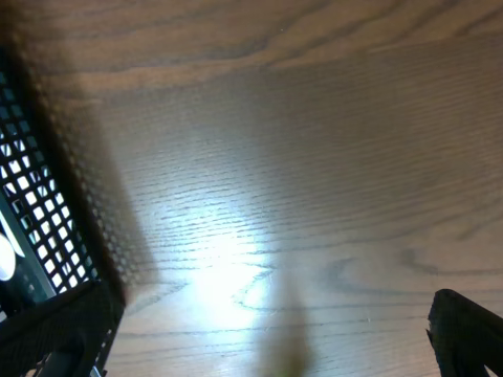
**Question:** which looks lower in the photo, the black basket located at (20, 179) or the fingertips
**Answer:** the fingertips

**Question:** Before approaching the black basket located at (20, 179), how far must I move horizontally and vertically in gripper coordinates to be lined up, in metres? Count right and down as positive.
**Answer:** [-0.174, 0.022]

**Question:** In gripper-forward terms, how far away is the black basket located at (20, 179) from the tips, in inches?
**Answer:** 5.7

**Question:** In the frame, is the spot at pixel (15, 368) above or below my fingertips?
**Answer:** below

